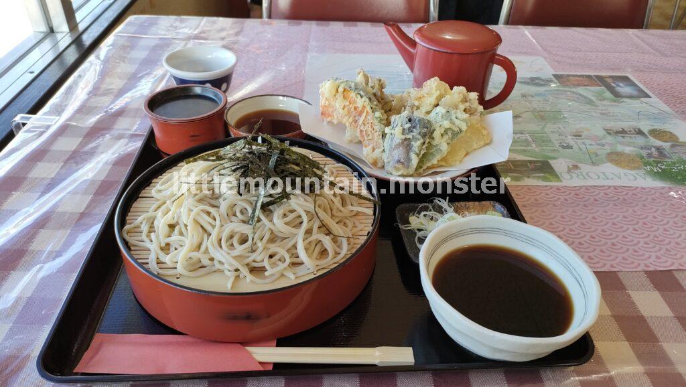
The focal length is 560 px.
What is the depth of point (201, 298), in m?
0.36
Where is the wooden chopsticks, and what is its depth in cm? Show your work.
Pixel: (335, 355)
Opposite edges: (246, 348), (413, 356)
Size in pixels = sqrt((413 - 246)^2 + (356 - 348)^2) = 167 px
Physical size ≈ 11.2 cm
Depth = focal length * physical size / size in pixels = 560 * 11.2 / 167 = 37.6 cm
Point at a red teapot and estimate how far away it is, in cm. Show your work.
Pixel: (455, 55)
Opposite edges: (383, 25), (515, 78)
Size in pixels = sqrt((515 - 383)^2 + (78 - 25)^2) = 142 px
Physical size ≈ 15.1 cm
Depth = focal length * physical size / size in pixels = 560 * 15.1 / 142 = 59.5 cm
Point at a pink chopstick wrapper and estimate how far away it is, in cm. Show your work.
Pixel: (167, 355)
Opposite edges: (84, 354), (275, 346)
Size in pixels = sqrt((275 - 84)^2 + (354 - 346)^2) = 191 px
Physical size ≈ 12.7 cm
Depth = focal length * physical size / size in pixels = 560 * 12.7 / 191 = 37.2 cm
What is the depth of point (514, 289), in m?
0.40
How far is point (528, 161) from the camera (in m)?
0.60
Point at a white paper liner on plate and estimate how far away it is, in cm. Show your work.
Pixel: (440, 172)
Opposite edges: (303, 129), (508, 151)
Size in pixels = sqrt((508 - 303)^2 + (151 - 129)^2) = 206 px
Physical size ≈ 20.6 cm
Depth = focal length * physical size / size in pixels = 560 * 20.6 / 206 = 56.0 cm
